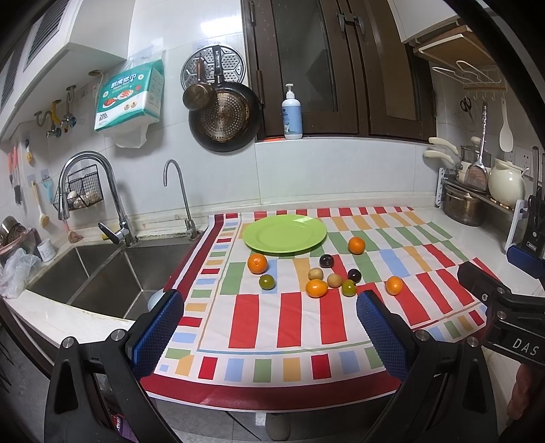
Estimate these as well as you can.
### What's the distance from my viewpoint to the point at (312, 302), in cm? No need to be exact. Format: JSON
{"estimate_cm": 33}

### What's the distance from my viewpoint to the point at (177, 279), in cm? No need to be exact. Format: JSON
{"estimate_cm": 42}

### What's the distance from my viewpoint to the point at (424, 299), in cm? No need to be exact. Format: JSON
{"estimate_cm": 28}

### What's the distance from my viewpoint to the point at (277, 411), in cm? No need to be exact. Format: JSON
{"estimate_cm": 17}

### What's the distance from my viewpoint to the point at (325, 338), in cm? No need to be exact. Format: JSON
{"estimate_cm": 26}

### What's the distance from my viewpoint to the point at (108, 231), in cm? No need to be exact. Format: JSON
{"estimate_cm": 55}

